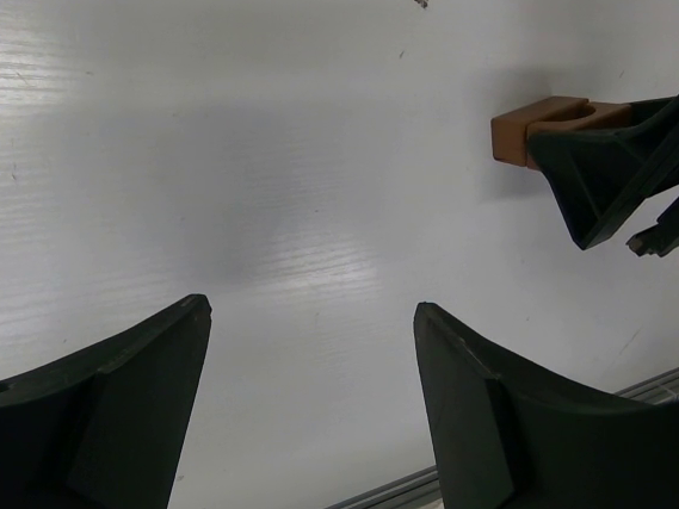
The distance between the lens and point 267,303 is 292 millimeters.
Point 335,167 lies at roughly 282 millimeters from the camera.
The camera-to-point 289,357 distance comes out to 314 millimeters.
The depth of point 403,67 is 280 millimeters.
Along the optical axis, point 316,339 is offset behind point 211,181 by 69 millimeters.
